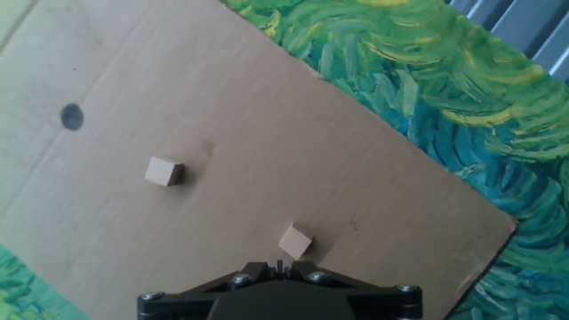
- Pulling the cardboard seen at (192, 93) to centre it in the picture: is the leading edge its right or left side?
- Right.
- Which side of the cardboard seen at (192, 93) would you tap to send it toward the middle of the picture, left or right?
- Left.
